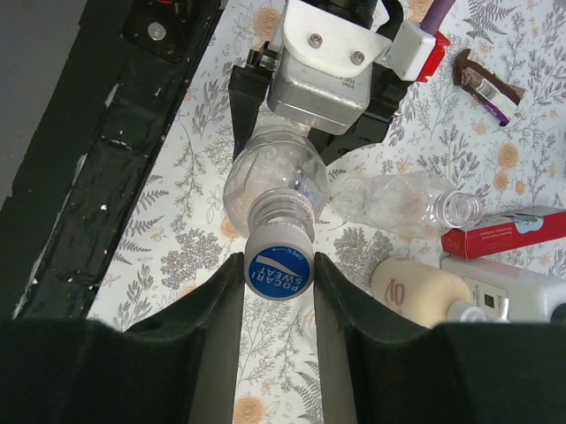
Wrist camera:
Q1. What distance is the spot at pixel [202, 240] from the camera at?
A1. From the viewpoint of this photo, the spot at pixel [202, 240] is 0.432 m away.

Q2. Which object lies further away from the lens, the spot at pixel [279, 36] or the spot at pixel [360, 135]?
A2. Of the spot at pixel [279, 36] and the spot at pixel [360, 135], the camera is farther from the spot at pixel [360, 135].

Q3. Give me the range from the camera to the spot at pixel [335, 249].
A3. From the lens, the spot at pixel [335, 249] is about 0.475 m away.

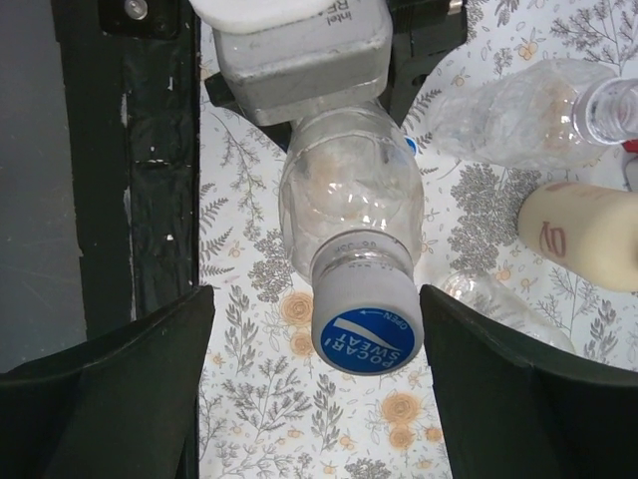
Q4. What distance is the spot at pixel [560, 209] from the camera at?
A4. From the viewpoint of this photo, the spot at pixel [560, 209] is 0.332 m away.

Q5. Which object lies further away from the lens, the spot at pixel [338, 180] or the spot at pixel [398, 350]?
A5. Of the spot at pixel [338, 180] and the spot at pixel [398, 350], the camera is farther from the spot at pixel [338, 180].

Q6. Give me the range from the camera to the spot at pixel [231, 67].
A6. From the lens, the spot at pixel [231, 67] is about 0.091 m away.

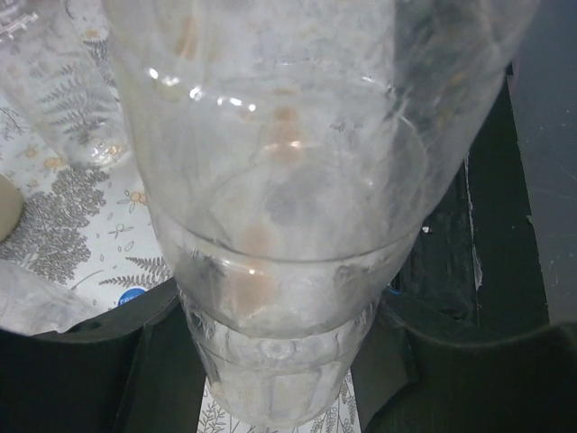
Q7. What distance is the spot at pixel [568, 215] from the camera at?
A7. From the viewpoint of this photo, the spot at pixel [568, 215] is 0.318 m away.

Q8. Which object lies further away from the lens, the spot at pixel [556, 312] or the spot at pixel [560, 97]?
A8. Of the spot at pixel [556, 312] and the spot at pixel [560, 97], the camera is farther from the spot at pixel [560, 97].

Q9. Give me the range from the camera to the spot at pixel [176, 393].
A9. From the lens, the spot at pixel [176, 393] is about 0.093 m away.

